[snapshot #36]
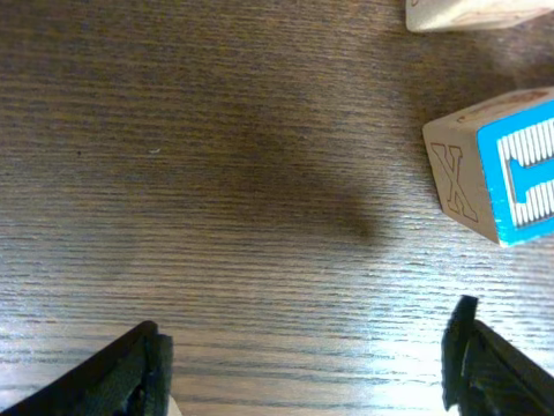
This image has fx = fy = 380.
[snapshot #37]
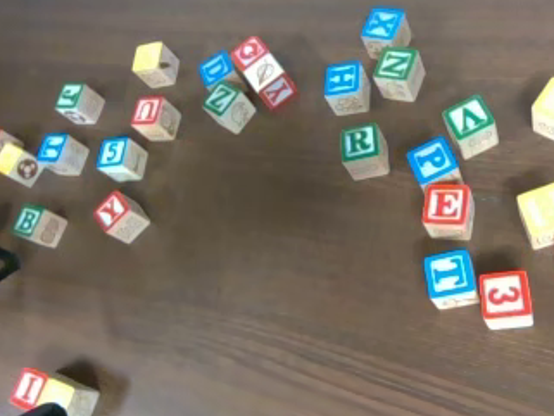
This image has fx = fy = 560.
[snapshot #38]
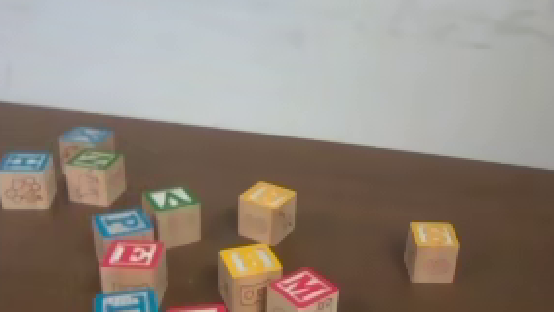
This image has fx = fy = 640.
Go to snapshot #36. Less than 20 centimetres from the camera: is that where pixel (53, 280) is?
yep
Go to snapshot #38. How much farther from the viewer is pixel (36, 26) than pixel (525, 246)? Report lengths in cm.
17.1 centimetres
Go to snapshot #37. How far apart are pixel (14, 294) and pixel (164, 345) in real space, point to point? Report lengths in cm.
19.1 centimetres
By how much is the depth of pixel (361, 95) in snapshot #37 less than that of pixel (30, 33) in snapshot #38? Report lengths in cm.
18.3 centimetres
